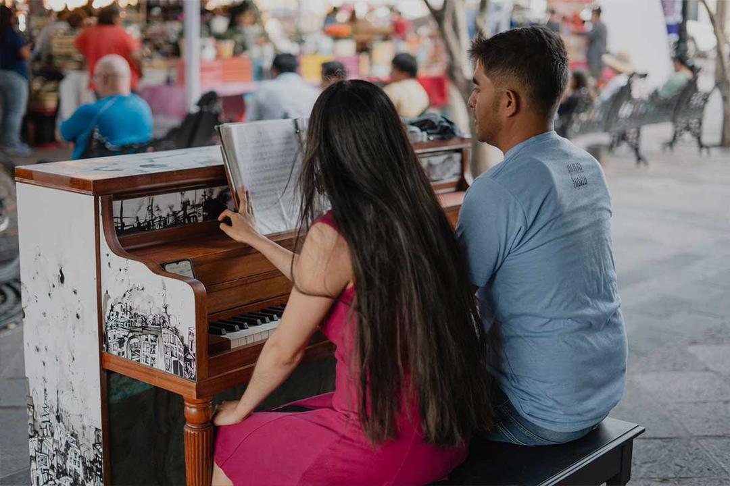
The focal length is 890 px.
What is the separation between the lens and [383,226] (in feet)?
6.04

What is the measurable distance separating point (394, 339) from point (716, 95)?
60.8ft

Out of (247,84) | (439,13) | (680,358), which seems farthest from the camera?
(247,84)

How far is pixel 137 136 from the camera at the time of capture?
515cm

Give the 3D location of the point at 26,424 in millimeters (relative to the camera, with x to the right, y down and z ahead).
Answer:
(-1340, 718, 3533)

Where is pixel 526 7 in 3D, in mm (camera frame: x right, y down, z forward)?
(2897, -4216, 15992)

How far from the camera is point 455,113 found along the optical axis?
8320 mm

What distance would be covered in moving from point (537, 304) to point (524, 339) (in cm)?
10

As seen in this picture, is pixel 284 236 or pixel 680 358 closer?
pixel 284 236

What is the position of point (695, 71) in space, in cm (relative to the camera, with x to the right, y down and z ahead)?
(438, -227, 1184)

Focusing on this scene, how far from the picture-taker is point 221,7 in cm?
1236

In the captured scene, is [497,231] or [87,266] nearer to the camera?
[497,231]

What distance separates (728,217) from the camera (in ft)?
25.9

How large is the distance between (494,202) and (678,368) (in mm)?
2695

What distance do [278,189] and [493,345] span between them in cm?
82

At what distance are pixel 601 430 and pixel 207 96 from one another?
474cm

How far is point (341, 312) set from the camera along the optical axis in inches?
76.0

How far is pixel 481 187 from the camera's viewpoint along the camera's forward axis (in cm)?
201

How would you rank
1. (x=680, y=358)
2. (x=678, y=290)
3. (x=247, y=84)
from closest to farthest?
(x=680, y=358)
(x=678, y=290)
(x=247, y=84)

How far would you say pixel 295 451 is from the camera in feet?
6.57

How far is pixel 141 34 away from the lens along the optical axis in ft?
37.7

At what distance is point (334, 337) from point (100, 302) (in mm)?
769
